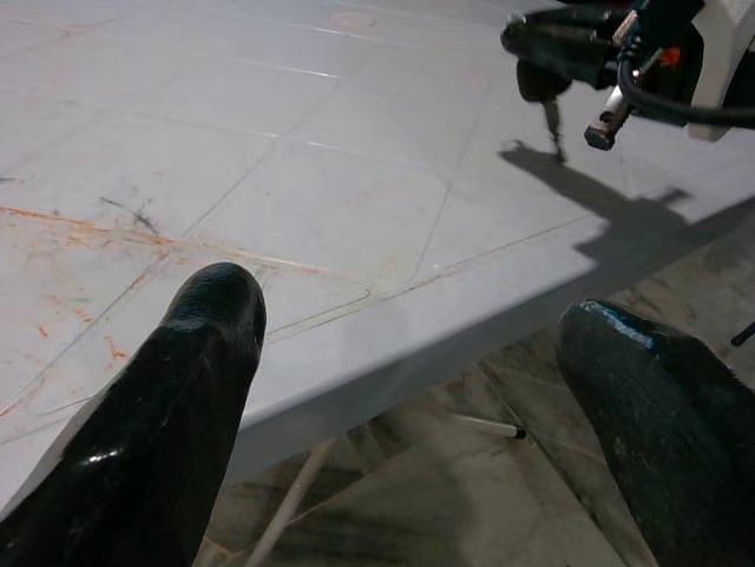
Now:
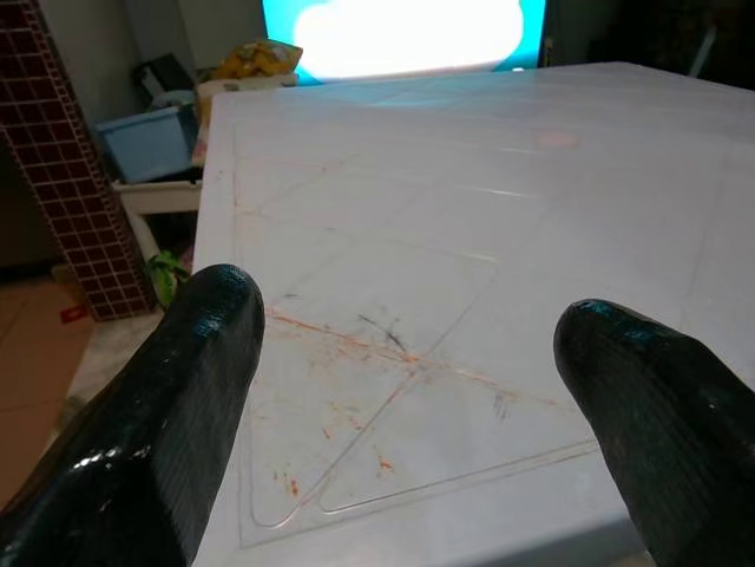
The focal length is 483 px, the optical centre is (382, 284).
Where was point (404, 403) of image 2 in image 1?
[148, 287]
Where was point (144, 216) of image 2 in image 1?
out of view
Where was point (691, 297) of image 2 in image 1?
[460, 167]
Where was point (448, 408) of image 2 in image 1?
hidden
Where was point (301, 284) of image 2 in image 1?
[22, 165]
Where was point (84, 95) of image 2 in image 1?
out of view
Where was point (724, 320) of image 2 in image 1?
[485, 186]
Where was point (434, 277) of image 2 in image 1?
[199, 154]
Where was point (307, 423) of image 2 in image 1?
[17, 322]
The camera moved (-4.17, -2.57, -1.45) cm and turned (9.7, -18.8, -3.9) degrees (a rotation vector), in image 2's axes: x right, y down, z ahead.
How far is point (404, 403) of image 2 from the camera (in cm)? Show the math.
Same point in image 1: (148, 287)
Lens distortion: small
With the camera's turn undone = (148, 287) rotated by (-9.7, 18.8, 3.9) degrees = (318, 357)
Shift in x = 318 - 404 = -86 px
Pixels from centre = 318 - 382 = -64 px
Depth = (focal length × move right - pixels from centre × move ahead) / shift = (483 × (-4.17) - (-64) × (-1.45)) / (-86) = (-2014.11 - 92.8) / (-86) = -2106.91 / (-86) = 24.5 cm
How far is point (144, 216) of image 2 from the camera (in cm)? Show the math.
Same point in image 1: out of view, so can't triangulate
Depth ≈ 128.5 cm
